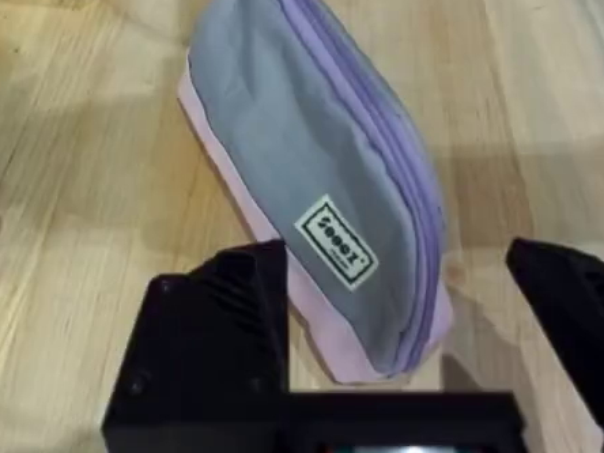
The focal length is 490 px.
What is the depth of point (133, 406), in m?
0.12
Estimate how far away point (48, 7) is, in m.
0.35
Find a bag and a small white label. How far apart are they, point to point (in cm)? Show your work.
Bag: pixel (299, 119), depth ≈ 21.8 cm
Small white label: pixel (324, 227), depth ≈ 21.7 cm
Difference in the image plane ≈ 4.9 cm
Depth difference = 21.8 − 21.7 = 0.1 cm
Total distance = √(difference in the image plane² + depth difference²) = √(4.9² + 0.1²) = 4.9 cm
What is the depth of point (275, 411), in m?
0.11
